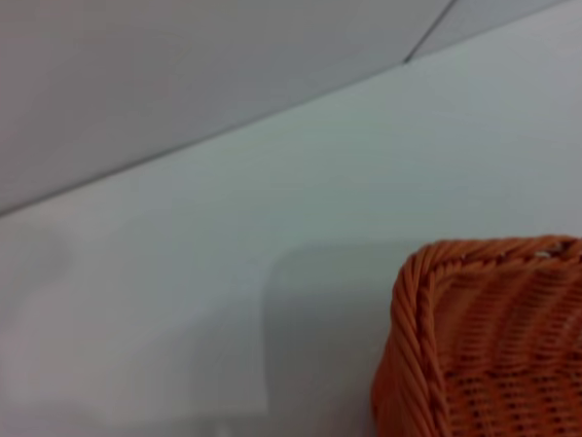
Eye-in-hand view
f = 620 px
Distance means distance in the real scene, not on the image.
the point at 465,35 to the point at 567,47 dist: 4.0 in.
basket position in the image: 509,359
